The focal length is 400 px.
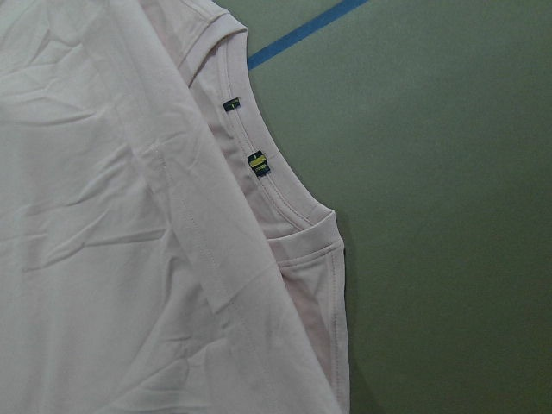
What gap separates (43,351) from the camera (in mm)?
308

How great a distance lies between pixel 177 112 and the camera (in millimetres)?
298

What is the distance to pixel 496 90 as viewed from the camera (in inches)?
9.88

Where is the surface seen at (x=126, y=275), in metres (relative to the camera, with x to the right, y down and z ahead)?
(-0.113, 0.052, 0.299)

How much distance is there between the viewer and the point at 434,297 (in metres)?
0.246

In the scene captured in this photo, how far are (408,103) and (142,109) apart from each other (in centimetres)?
19.7

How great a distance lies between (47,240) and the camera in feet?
1.053

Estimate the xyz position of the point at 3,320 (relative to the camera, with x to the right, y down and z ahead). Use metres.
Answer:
(-0.221, 0.093, 0.322)

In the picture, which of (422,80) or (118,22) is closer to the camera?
(422,80)

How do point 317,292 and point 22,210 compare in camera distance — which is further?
point 22,210

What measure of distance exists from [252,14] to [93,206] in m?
0.193

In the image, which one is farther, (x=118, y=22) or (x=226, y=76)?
(x=118, y=22)

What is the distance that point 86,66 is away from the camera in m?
0.335

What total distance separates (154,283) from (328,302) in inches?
5.00

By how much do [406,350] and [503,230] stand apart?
9.4 cm

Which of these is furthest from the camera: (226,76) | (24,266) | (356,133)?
(24,266)

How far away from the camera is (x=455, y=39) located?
26.1 centimetres

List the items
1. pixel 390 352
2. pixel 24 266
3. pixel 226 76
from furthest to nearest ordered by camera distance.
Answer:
pixel 24 266
pixel 226 76
pixel 390 352

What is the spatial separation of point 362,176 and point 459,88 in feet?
0.272

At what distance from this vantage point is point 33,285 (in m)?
0.318

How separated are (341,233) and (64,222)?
8.67 inches

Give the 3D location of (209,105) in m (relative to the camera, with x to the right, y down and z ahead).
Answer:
(-0.051, -0.075, 0.299)

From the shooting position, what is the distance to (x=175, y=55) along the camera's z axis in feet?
1.020
